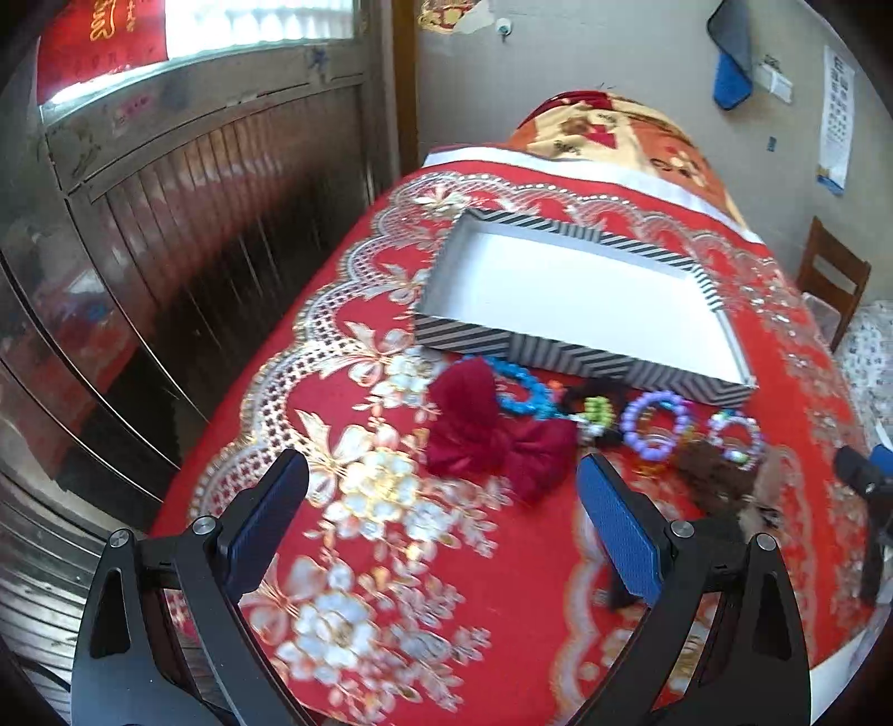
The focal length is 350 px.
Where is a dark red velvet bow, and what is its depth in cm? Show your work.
Position in the image: (469, 439)
Edges: (429, 397), (556, 485)
Size in the image = sqrt((556 - 429)^2 + (485 - 397)^2) = 155 px
Physical size ≈ 10.6 cm
Distance from the camera = focal length * physical size / size in the image = 350 * 10.6 / 155 = 23.9 cm
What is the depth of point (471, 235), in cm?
41.6
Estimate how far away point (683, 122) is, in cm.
55.0
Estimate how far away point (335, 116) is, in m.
0.494
